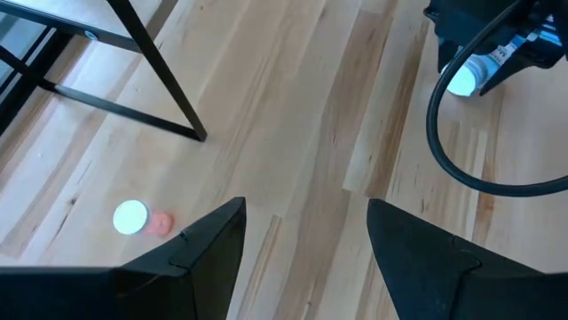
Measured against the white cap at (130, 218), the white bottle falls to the right in the image.
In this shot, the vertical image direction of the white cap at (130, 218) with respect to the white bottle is down.
